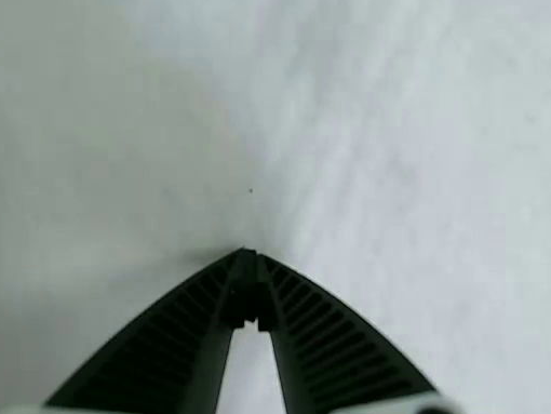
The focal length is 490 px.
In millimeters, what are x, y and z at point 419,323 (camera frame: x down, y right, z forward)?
(31, 38, 129)

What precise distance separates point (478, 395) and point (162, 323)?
8.8cm

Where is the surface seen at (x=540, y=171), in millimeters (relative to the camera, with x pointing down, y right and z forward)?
(-9, 64, 117)

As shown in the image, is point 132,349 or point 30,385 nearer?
point 132,349

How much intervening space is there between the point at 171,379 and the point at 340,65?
0.254 feet

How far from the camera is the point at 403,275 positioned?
126 mm

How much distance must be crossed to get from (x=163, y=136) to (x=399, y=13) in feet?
0.21

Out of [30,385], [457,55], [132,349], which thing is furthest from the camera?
[30,385]

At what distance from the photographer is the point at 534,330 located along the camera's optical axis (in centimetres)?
12.7

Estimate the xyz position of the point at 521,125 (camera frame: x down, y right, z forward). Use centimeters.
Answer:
(-1.9, 5.8, 11.5)

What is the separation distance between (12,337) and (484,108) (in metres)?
0.14

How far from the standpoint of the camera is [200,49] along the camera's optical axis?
0.12m

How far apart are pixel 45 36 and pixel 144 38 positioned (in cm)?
2.4

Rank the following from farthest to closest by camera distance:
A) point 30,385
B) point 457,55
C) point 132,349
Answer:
point 30,385 → point 457,55 → point 132,349

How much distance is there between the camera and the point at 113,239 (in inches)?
5.08

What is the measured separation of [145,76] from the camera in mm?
119

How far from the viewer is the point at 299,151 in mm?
120

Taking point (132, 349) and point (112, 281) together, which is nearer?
point (132, 349)

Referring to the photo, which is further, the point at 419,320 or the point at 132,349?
the point at 419,320

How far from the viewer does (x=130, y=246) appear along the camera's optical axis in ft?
0.42

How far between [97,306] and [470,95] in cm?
11.0

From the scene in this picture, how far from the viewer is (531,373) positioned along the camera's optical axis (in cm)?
12.9

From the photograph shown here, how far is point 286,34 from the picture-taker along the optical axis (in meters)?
0.11
